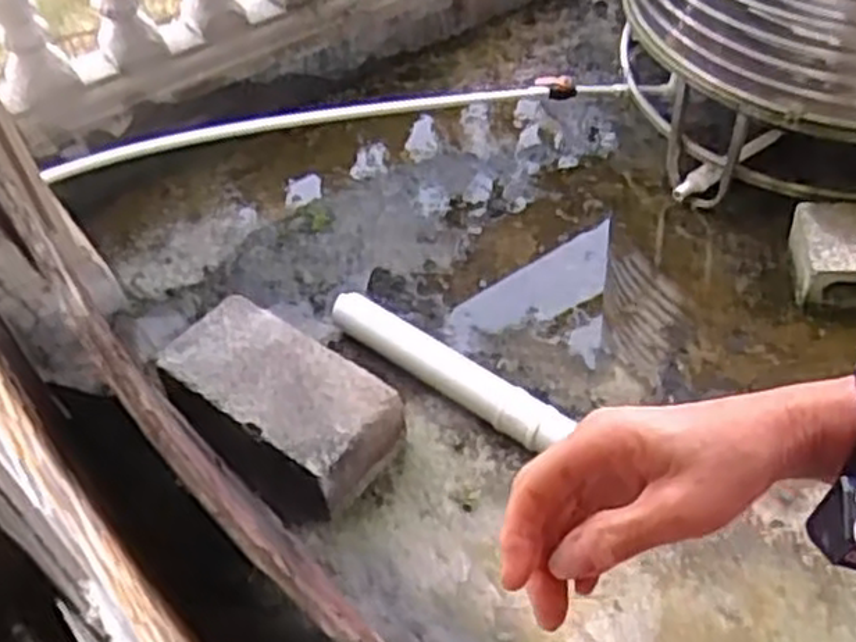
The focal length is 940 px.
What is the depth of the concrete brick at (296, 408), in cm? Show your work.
Edge pixels: (196, 321), (369, 484)
Physical size ~ 40.3 cm
Apparent size = sqrt((369 - 196)**2 + (484 - 321)**2) = 238 px
Depth = focal length * physical size / apparent size = 940 * 40.3 / 238 = 159.2 cm
